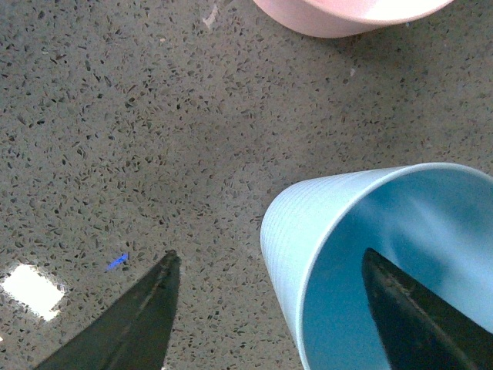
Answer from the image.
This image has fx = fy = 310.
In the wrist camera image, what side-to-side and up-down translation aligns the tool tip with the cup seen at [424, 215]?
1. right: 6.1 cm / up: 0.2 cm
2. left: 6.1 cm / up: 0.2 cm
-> 1.
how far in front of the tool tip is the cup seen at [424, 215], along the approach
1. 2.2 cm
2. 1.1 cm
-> 1.
